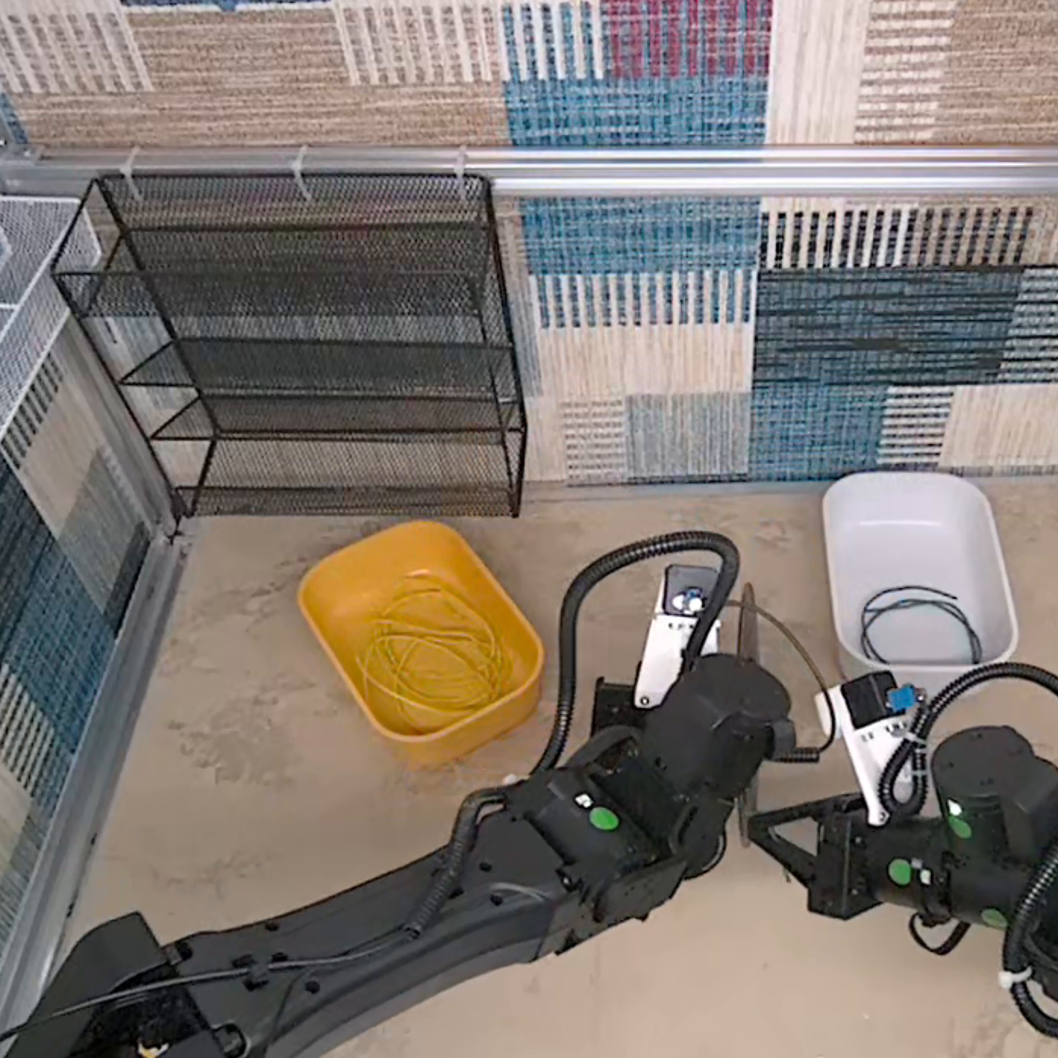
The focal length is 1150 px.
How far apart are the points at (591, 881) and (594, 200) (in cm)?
68.0
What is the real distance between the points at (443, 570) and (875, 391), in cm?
48.1
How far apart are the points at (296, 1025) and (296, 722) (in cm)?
61.9
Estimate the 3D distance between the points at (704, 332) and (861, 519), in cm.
24.5
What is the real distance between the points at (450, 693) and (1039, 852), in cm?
60.0
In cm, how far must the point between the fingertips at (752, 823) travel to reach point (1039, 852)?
22.6
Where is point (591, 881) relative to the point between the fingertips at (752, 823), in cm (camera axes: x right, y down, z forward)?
-9.4, -1.7, -23.2
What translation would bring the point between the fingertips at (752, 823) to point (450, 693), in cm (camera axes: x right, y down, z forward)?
-25.9, -6.8, 26.9
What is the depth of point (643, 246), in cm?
106.3
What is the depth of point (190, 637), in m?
1.112
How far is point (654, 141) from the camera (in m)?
0.974
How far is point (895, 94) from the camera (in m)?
0.952
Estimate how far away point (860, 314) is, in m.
1.129
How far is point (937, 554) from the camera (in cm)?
117.4
